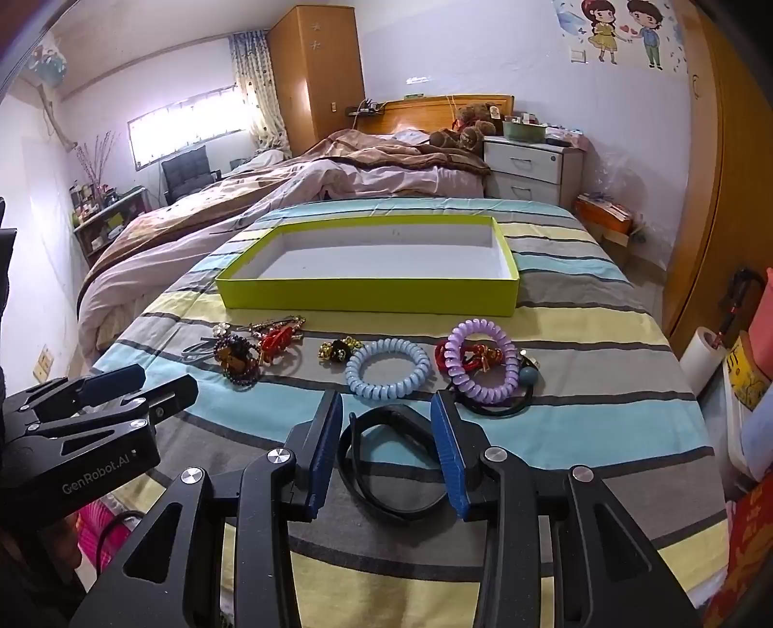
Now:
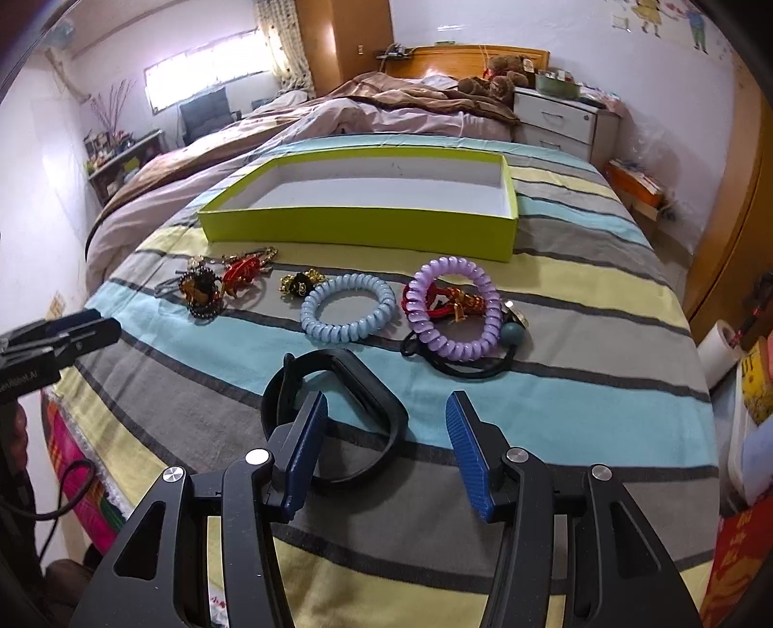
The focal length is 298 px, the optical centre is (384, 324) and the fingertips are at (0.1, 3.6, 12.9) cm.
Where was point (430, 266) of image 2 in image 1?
[460, 329]
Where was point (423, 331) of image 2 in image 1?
[462, 382]
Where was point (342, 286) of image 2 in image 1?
[378, 350]
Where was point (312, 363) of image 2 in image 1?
[370, 419]
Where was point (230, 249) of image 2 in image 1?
[254, 317]
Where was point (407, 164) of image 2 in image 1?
[407, 230]
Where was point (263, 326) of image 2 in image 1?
[309, 390]
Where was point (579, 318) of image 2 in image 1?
[577, 354]
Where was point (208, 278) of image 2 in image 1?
[243, 346]
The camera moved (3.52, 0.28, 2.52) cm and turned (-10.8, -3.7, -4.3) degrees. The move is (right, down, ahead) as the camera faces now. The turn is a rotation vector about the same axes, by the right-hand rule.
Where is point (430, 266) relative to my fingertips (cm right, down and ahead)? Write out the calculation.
Match in image 1: (460, 329)
Lens distortion: small
Without the rotation = (460, 329) rotated by (10.8, 3.7, 4.3) degrees = (484, 279)
Shift in x = 484 − 430 = 54 px
Pixels from centre = 484 − 384 = 100 px
Depth = (focal length × move right − pixels from centre × move ahead) / shift = (298 × 3.52 − 100 × 2.52) / 54 = (1048.96 − 252) / 54 = 796.96 / 54 = 14.8 cm
Right of the camera = (x − centre x) × depth / focal length = (430 − 384) × 14.8 / 298 = 2.3 cm
Down from the camera = (y − centre y) × depth / focal length = (266 − 324) × 14.8 / 298 = -2.9 cm
Offset = (right, down, depth) − fingertips = (2.3, -2.9, 14.8) − (0.1, 3.6, 12.9) = (2.2, -6.5, 1.9) cm
Would the fingertips close on that exact spot? no
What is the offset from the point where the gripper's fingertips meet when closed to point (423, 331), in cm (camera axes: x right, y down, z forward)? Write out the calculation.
Match in image 1: (462, 382)
Lens distortion: small
Without the rotation = (462, 382) rotated by (10.8, 3.7, 4.3) degrees = (479, 332)
Shift in x = 479 − 423 = 56 px
Pixels from centre = 479 − 384 = 95 px
Depth = (focal length × move right − pixels from centre × move ahead) / shift = (298 × 3.52 − 95 × 2.52) / 56 = (1048.96 − 239.4) / 56 = 809.56 / 56 = 14.5 cm
Right of the camera = (x − centre x) × depth / focal length = (423 − 384) × 14.5 / 298 = 1.9 cm
Down from the camera = (y − centre y) × depth / focal length = (331 − 324) × 14.5 / 298 = 0.3 cm
Offset = (right, down, depth) − fingertips = (1.9, 0.3, 14.5) − (0.1, 3.6, 12.9) = (1.8, -3.3, 1.6) cm
Would the fingertips close on that exact spot? no
